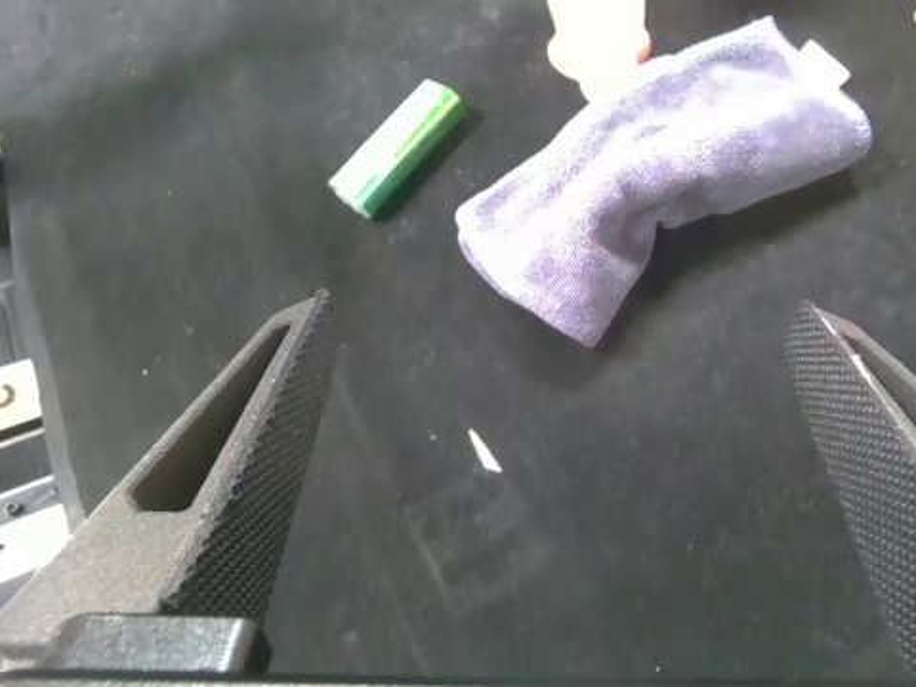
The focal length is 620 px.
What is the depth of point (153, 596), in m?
0.068
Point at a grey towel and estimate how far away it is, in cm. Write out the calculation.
Location: (729, 126)
Edge pixels: (498, 289), (812, 69)
Apparent size = sqrt((812 - 498)**2 + (289 - 69)**2) = 383 px
Physical size ~ 16.4 cm
Distance from the camera = focal length * physical size / apparent size = 620 * 16.4 / 383 = 26.5 cm
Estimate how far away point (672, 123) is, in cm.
26.2
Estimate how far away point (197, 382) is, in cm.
32.3
